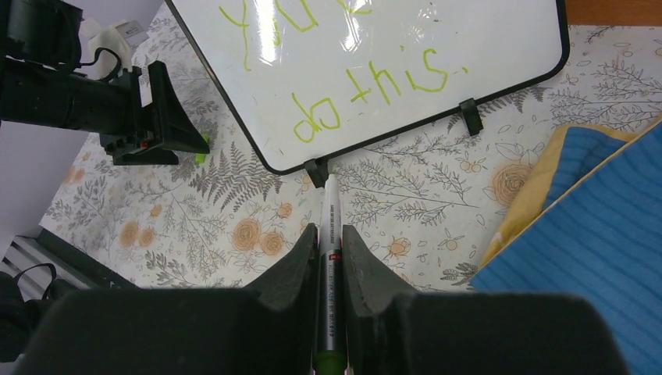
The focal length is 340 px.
Operator: Quick check: how far is the surface at (142, 166) from the surface at (311, 17)?
Robot: 39.2 cm
Operator: Please give distance of the surface at (203, 224) from the surface at (602, 165).
Robot: 41.4 cm
Operator: From the camera, how far is the surface at (91, 172)?
Robot: 59.0 cm
Operator: What's the distance between the surface at (91, 172) and the surface at (478, 46)?
Robot: 63.6 cm
Operator: How far is the surface at (394, 92) from where the picture was taken?
Robot: 30.8 cm
Operator: Say whether the surface at (203, 224) is located less than 30 cm from the camera that shot this.
Robot: nope
